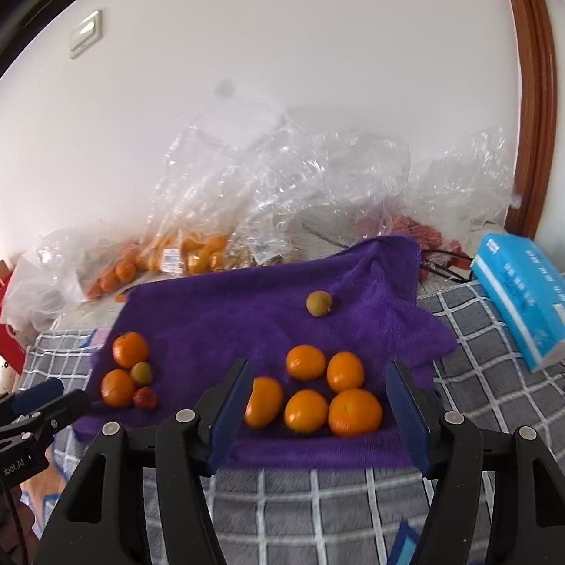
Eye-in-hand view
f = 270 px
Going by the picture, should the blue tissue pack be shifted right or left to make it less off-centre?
left
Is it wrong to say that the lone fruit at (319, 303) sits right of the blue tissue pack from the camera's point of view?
yes
